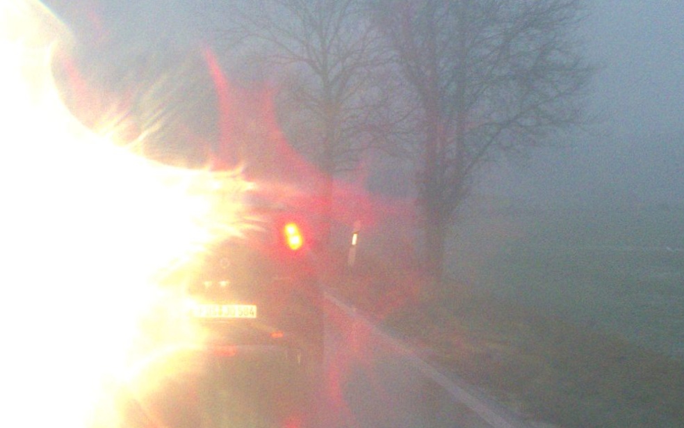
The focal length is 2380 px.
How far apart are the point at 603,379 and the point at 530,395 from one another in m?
0.68

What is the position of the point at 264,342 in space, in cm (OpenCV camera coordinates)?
(-61, 100, 1867)

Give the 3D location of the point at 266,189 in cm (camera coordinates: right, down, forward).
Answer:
(-60, -19, 1883)

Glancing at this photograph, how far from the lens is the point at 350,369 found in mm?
18705

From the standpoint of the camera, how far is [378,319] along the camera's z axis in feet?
61.4

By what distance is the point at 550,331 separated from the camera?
22114mm

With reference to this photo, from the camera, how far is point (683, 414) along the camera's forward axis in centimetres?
1563

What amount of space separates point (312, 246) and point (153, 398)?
5.70 feet

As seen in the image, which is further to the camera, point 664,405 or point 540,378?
point 540,378

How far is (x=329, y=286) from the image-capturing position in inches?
736

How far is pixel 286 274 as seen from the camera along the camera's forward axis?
18.7 metres

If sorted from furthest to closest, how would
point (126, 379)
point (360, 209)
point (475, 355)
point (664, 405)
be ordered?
point (360, 209) → point (475, 355) → point (126, 379) → point (664, 405)

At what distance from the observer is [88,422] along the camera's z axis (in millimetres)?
18626

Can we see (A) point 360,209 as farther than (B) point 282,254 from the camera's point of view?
Yes

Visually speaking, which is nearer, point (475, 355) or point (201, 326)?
point (201, 326)

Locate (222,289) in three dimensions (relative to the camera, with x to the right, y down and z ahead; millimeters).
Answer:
(-939, 589, 18653)

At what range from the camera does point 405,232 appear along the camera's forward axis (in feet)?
135

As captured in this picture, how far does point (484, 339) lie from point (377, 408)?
426cm

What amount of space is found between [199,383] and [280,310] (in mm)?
847

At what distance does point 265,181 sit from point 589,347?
11.1 feet

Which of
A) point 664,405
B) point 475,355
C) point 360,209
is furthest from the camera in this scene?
point 360,209

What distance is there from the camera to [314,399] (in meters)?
18.7

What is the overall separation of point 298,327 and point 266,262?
0.57 meters
